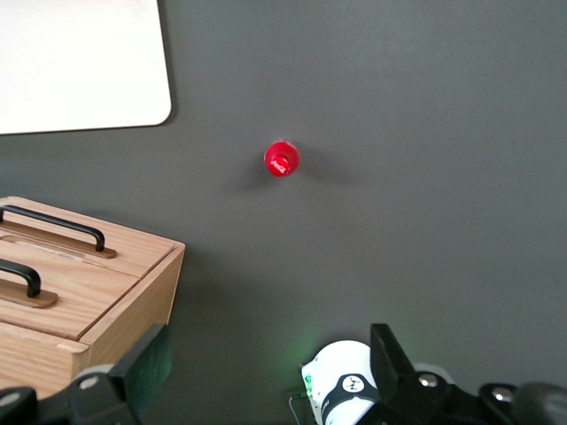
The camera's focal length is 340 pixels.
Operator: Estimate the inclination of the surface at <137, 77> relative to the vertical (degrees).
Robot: 89°
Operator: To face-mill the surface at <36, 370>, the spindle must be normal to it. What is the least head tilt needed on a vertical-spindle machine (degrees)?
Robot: 4°
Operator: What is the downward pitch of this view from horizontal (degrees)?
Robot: 74°
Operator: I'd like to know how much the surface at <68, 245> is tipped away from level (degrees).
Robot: 88°
